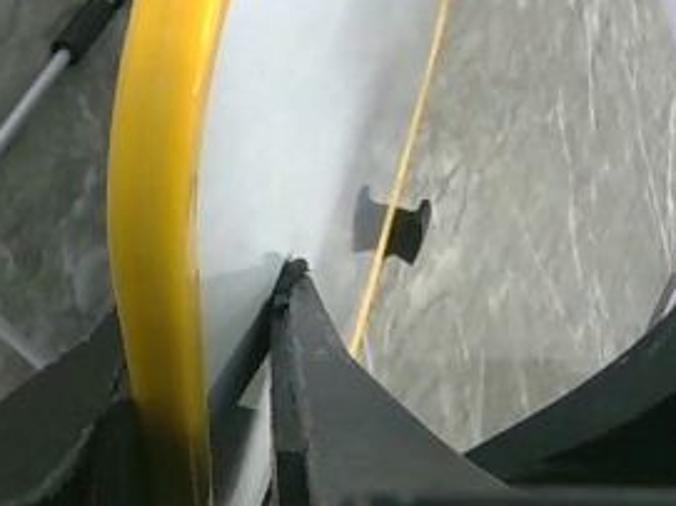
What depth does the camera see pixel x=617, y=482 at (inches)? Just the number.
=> 7.4
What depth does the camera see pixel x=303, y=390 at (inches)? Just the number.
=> 3.9
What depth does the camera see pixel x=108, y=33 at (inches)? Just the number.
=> 12.9
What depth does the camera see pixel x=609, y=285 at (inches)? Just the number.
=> 25.0
